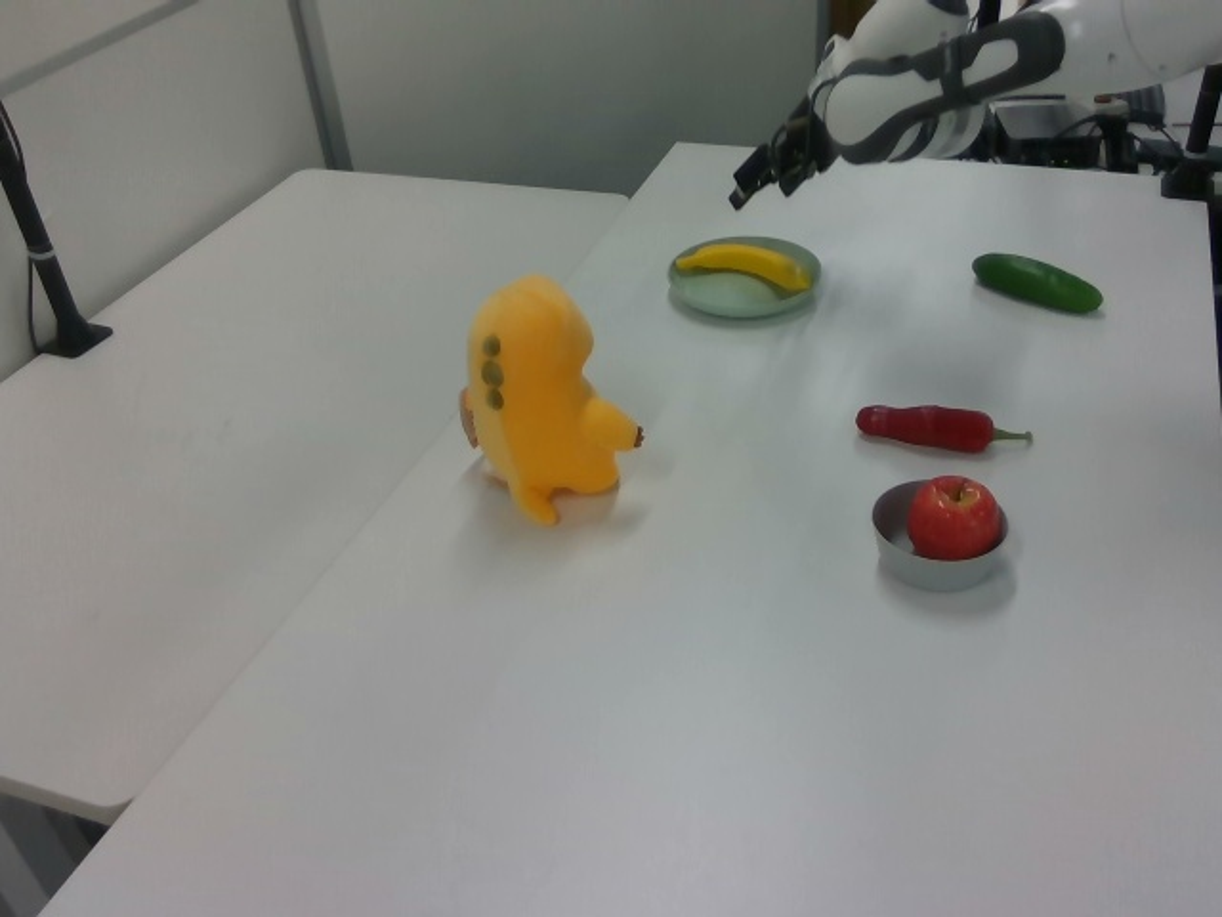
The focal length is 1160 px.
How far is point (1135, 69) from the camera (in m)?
1.00
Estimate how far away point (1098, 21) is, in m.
1.00
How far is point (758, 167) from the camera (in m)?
1.36
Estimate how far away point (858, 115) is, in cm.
114.6
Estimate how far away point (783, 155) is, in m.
1.37
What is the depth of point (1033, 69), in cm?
102.5
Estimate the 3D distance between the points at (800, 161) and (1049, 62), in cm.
39.8
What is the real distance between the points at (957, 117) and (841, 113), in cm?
12.6
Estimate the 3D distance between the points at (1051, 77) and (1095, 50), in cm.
4.0
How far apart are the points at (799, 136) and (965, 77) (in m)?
0.30
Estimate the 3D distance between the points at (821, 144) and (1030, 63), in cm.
33.4
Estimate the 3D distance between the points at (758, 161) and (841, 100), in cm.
20.8
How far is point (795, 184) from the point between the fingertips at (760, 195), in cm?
4.8
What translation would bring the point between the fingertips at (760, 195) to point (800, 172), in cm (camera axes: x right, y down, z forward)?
5.0, -2.8, -0.5
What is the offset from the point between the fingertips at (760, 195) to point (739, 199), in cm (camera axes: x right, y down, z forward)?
-3.2, 1.5, -4.6
